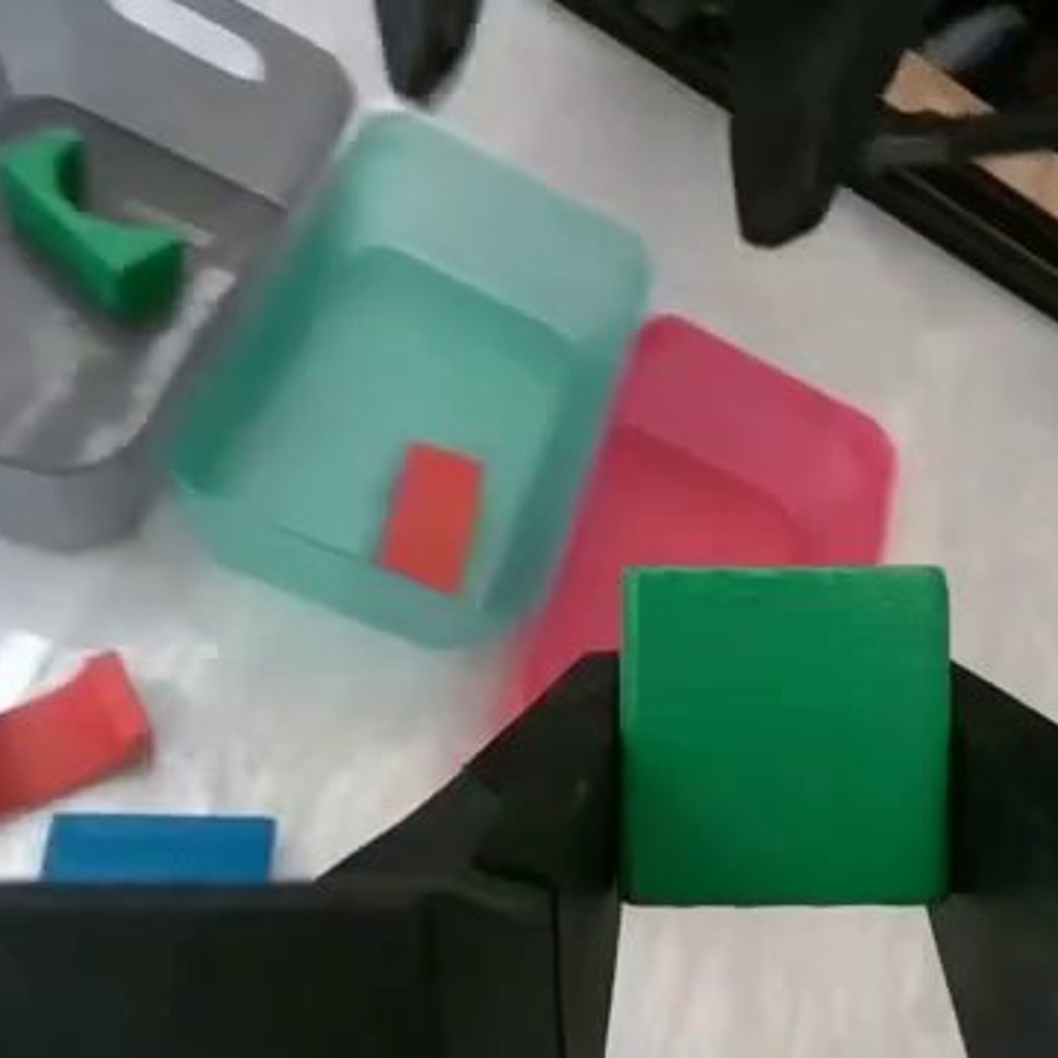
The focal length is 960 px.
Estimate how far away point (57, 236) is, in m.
0.34
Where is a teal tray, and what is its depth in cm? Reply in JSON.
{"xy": [442, 312], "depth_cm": 41.8}
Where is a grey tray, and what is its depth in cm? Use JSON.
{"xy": [24, 342], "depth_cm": 33.9}
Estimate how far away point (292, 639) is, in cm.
34.0
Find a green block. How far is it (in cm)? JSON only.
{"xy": [789, 721], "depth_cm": 8.5}
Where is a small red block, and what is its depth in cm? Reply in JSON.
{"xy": [442, 474], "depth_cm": 37.0}
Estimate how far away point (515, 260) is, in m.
0.41
